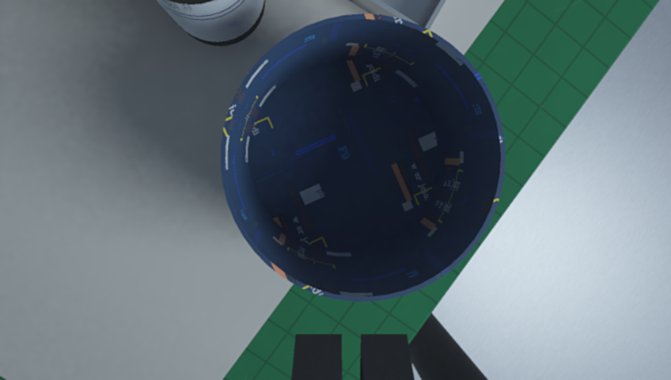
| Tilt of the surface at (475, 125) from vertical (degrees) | 1° |
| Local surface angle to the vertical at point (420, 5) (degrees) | 90° |
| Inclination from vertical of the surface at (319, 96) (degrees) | 90° |
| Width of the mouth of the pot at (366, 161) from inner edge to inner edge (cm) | 13 centimeters |
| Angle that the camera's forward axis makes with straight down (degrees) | 7° |
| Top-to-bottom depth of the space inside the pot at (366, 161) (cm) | 10 centimeters |
